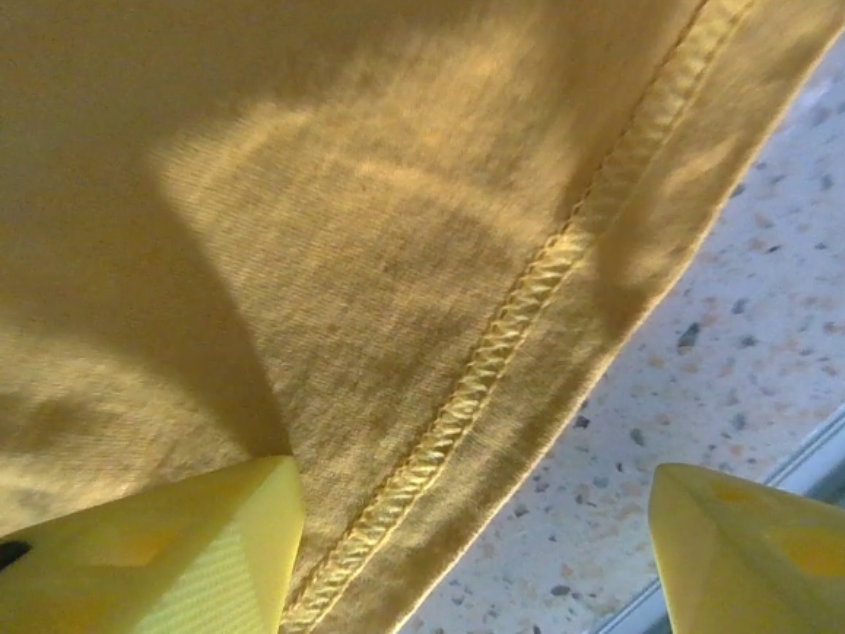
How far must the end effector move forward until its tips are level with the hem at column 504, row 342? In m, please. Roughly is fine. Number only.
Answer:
0.01
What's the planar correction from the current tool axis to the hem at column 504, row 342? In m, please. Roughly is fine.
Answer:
right 0.00 and up 0.02
